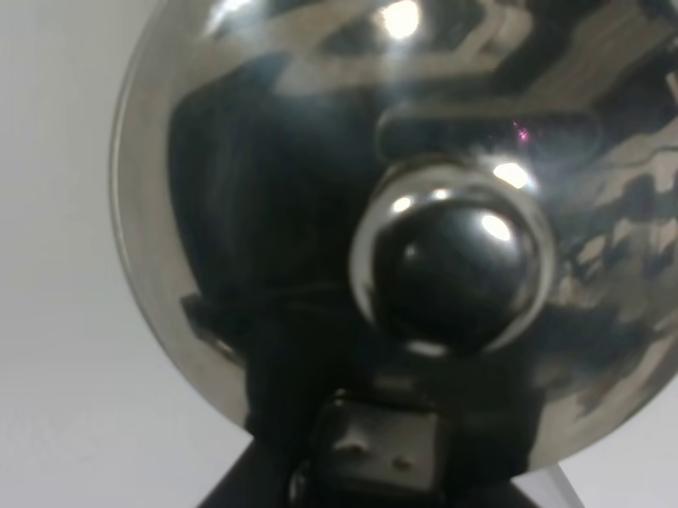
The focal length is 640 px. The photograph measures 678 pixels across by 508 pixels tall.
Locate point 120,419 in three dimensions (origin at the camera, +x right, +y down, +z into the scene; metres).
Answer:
(-0.092, 0.067, 0.267)

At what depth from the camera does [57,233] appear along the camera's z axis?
264 millimetres

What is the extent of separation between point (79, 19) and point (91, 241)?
90mm

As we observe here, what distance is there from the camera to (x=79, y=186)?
0.871 ft

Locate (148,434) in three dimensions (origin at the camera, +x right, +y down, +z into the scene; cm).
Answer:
(-8.1, 7.3, 26.9)

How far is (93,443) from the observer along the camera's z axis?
10.47 inches

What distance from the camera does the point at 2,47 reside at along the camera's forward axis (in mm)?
260

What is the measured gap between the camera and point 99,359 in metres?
0.268

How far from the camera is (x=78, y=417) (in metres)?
0.266

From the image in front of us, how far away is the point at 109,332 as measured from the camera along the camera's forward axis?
27.0cm

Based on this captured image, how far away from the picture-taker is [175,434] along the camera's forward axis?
27.1 centimetres

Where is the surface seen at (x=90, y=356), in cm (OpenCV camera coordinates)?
(-10.4, 4.0, 26.7)

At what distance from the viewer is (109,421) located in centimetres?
26.7
